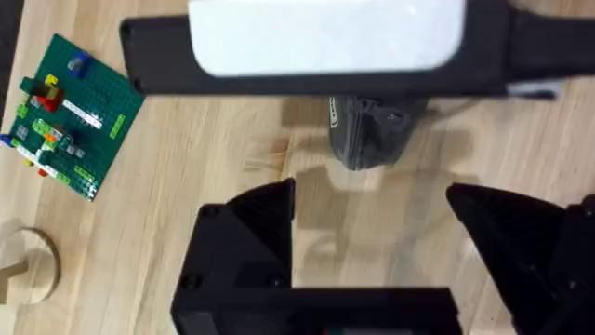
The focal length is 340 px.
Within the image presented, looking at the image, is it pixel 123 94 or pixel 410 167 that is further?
pixel 123 94

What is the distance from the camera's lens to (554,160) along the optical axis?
1.059 feet

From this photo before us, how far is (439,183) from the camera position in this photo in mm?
346

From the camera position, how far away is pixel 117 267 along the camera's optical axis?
43.2cm

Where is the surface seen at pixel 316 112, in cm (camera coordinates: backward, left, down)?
(-37.2, -2.4, -6.5)

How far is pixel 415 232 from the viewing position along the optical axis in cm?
35.1

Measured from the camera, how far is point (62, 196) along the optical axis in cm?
45.2

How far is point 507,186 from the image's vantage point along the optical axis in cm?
33.2

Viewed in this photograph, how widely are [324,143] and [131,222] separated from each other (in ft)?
0.862

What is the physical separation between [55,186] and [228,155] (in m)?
0.253

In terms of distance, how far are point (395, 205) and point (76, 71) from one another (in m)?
0.415

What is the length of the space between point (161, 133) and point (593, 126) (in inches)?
17.85

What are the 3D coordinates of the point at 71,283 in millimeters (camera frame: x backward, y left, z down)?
(-449, 296, 149)

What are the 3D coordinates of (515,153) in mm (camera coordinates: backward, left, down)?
(-330, -215, -17)

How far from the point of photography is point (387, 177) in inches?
14.05

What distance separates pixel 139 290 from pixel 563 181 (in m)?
0.482

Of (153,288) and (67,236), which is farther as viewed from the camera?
(67,236)

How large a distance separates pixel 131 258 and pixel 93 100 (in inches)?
8.10

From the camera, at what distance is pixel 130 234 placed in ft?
1.401

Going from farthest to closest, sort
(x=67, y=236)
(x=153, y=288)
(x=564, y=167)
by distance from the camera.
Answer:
(x=67, y=236) > (x=153, y=288) > (x=564, y=167)

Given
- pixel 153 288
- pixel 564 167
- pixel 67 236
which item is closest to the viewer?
pixel 564 167

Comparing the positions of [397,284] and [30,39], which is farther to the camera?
[30,39]

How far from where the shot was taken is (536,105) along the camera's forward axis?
326 mm
